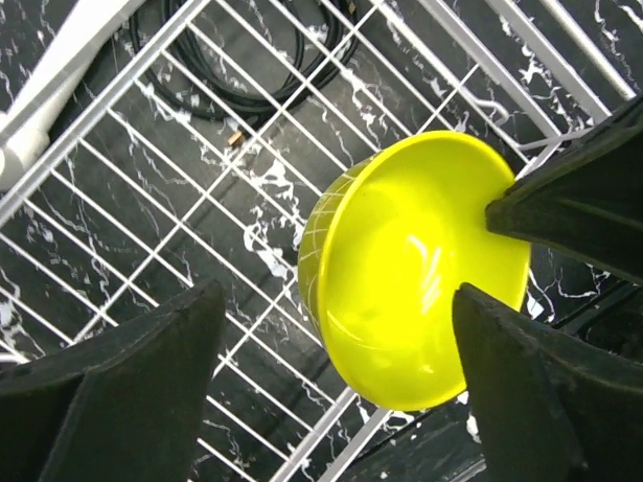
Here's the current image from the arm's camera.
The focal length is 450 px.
The lateral correction needed for the yellow bowl near (399, 242) is to the right.
The yellow bowl near (399, 242) lies at roughly 22 cm from the camera.
